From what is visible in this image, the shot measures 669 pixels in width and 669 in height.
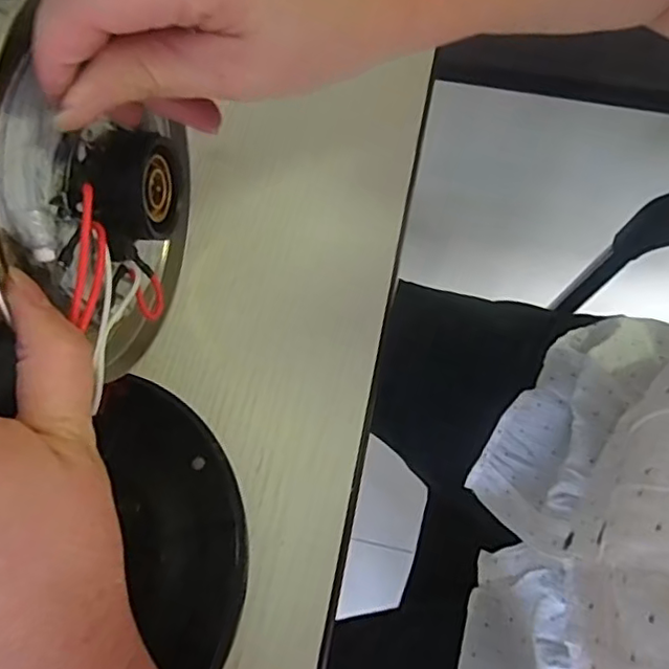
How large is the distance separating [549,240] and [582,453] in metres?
0.34

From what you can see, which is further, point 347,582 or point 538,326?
point 347,582

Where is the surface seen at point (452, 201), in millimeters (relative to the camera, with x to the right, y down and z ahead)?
(141, -162, 719)

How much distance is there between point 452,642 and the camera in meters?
0.48

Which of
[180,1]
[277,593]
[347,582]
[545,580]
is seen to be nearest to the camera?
[180,1]

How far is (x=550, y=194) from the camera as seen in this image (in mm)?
659

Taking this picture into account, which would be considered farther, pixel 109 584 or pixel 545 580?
pixel 545 580

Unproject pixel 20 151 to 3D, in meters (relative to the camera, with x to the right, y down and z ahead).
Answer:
(-0.091, -0.054, 0.175)

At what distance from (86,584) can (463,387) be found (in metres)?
0.40

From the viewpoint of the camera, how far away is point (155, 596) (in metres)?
0.24

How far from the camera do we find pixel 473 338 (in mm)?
545

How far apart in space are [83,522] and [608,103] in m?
0.54

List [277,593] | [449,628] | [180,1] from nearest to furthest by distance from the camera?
[180,1], [277,593], [449,628]

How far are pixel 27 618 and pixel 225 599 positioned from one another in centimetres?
8.9

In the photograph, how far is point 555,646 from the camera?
401mm

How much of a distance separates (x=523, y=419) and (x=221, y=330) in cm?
29.0

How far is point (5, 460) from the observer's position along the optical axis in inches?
6.25

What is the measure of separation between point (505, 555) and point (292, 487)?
0.28m

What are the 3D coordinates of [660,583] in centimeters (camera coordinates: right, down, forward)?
(11.2, 8.3, 22.3)

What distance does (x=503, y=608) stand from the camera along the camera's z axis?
1.517ft

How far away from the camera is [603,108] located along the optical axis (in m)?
0.53

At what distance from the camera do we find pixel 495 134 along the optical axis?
24.77 inches

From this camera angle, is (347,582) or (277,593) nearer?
(277,593)
